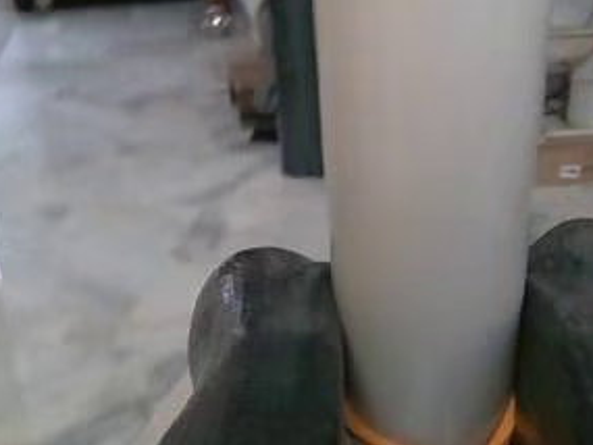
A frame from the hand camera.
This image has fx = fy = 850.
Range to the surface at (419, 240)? 7.6 cm.
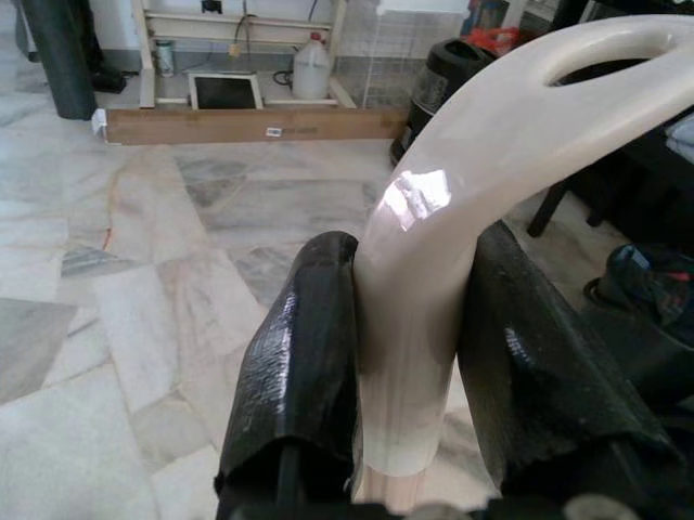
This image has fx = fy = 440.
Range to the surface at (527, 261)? 7.3 cm.
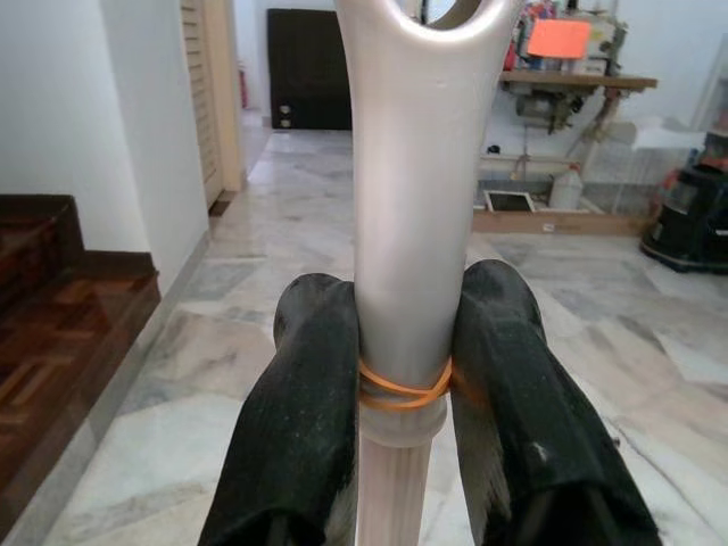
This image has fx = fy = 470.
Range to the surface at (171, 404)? 113.5 cm.
